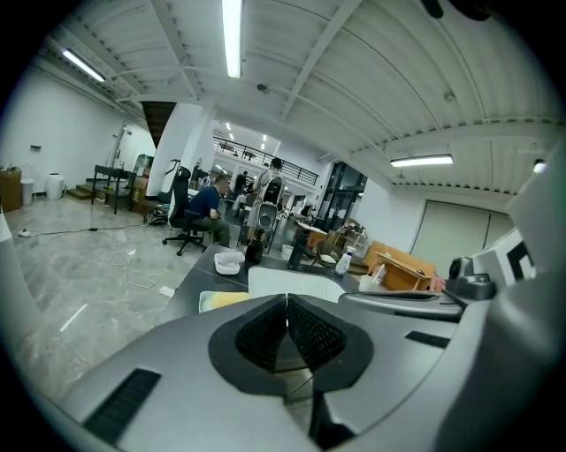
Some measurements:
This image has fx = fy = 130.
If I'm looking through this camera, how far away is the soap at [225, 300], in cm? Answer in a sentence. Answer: From the viewpoint of this photo, the soap at [225, 300] is 25.9 centimetres away.
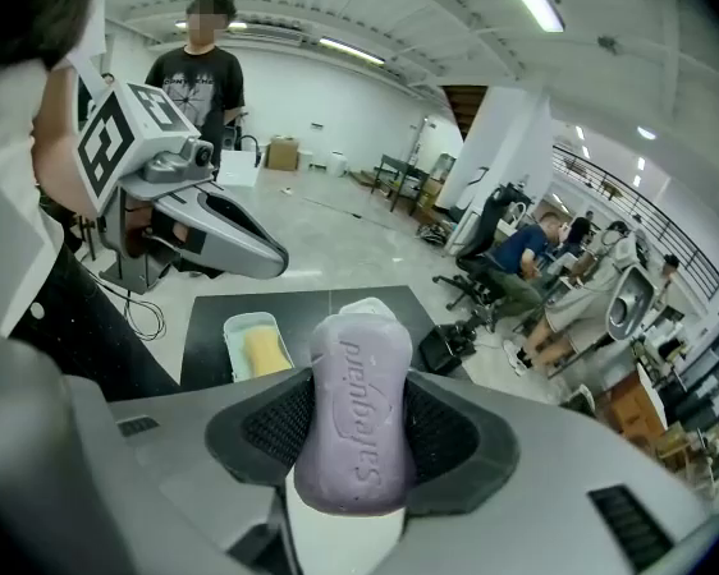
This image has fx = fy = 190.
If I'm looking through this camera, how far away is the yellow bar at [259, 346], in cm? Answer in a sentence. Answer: From the viewpoint of this photo, the yellow bar at [259, 346] is 25.1 centimetres away.
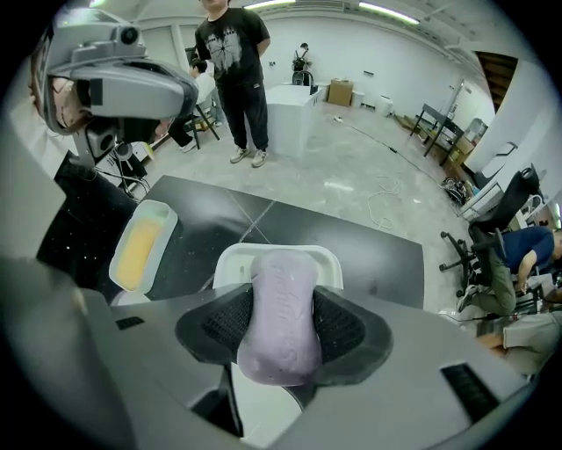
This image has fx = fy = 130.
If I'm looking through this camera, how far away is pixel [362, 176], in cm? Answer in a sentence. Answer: From the viewpoint of this photo, pixel [362, 176] is 128.1 centimetres away.
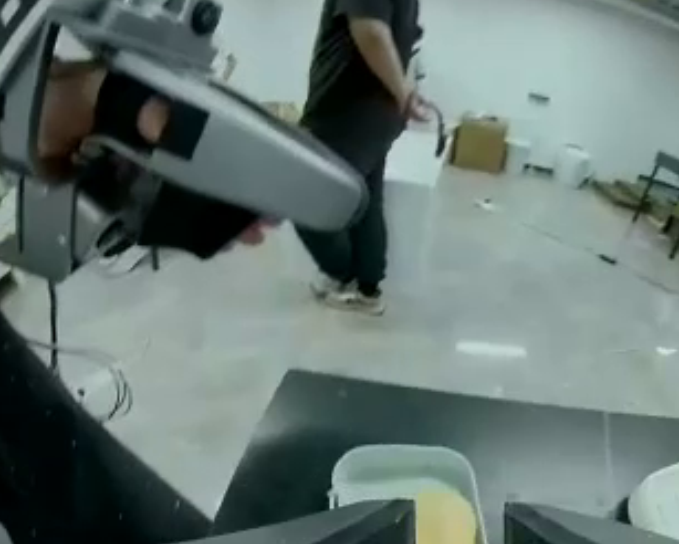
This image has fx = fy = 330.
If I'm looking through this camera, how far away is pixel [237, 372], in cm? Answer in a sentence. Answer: From the viewpoint of this photo, pixel [237, 372] is 131.7 centimetres away.
